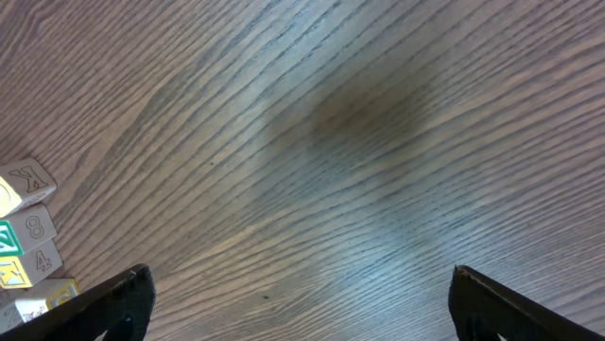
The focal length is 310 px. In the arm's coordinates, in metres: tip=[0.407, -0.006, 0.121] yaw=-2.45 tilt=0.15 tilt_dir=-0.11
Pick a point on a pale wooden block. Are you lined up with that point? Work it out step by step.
Pale wooden block: at (28, 268)
Where the gripper would land: (319, 160)
Offset right in the picture: about -0.234 m
Offset up in the picture: about -0.092 m
Picture right, in the arm's axes = (cos(yaw), sin(yaw)) = (cos(-2.45), sin(-2.45)) = (-0.770, -0.638)
Picture up, in the arm's axes = (-sin(yaw), cos(yaw)) = (0.638, -0.770)
Move = offset right * picture right + offset up * picture up = -0.234 * (-0.770, -0.638) + (-0.092) * (0.638, -0.770) = (0.121, 0.220) m
Target = tip + move = (0.407, -0.006) + (0.121, 0.220) = (0.528, 0.214) m
Distance to move = sqrt(0.121^2 + 0.220^2) = 0.251 m
Lined up (within 0.02 m)? 0.251 >= 0.02, so no
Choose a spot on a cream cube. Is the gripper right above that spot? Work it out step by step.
Cream cube: at (28, 226)
Where the gripper would land: (319, 160)
Offset right in the picture: about -0.233 m
Offset up in the picture: about -0.059 m
Picture right, in the arm's axes = (cos(yaw), sin(yaw)) = (cos(-2.45), sin(-2.45)) = (-0.770, -0.638)
Picture up, in the arm's axes = (-sin(yaw), cos(yaw)) = (0.638, -0.770)
Move = offset right * picture right + offset up * picture up = -0.233 * (-0.770, -0.638) + (-0.059) * (0.638, -0.770) = (0.142, 0.194) m
Target = tip + move = (0.407, -0.006) + (0.142, 0.194) = (0.549, 0.188) m
Distance to move = sqrt(0.142^2 + 0.194^2) = 0.240 m
Lined up (within 0.02 m)? 0.240 >= 0.02, so no
